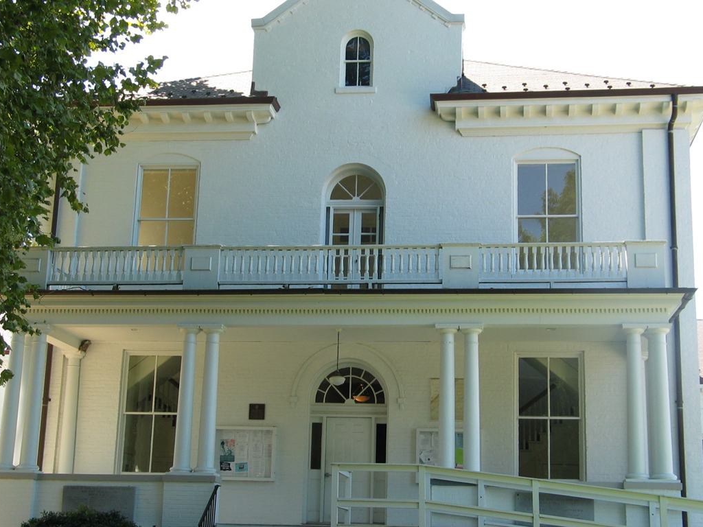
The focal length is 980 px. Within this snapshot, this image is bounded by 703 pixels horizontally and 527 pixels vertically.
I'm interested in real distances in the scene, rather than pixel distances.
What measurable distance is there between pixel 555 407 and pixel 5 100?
1076 centimetres

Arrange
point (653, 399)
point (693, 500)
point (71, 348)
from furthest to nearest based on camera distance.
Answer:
point (71, 348)
point (653, 399)
point (693, 500)

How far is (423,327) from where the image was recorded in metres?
16.5

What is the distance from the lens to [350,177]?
63.9 ft

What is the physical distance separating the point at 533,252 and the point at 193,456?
24.1ft

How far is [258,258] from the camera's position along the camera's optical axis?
1719cm

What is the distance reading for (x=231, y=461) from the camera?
1810 cm

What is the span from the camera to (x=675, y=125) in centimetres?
1832

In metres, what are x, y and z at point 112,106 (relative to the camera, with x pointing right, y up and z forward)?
(-4.59, 3.01, 18.84)

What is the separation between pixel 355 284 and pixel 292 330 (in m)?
1.42

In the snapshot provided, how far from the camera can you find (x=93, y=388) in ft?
61.5

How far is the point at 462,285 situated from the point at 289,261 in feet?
10.0

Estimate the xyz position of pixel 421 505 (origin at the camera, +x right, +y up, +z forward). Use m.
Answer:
(0.96, -3.35, 13.56)

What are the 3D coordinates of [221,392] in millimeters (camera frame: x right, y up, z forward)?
(-2453, -2440, 18506)

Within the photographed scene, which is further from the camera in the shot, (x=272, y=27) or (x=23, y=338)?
(x=272, y=27)

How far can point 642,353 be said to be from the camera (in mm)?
17410

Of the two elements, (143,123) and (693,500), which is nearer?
(693,500)

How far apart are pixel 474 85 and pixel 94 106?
779 centimetres

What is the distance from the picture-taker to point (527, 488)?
13.5 metres

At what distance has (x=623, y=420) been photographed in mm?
17522

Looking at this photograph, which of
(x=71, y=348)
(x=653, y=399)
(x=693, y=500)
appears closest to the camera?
(x=693, y=500)

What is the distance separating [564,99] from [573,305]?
4442 mm
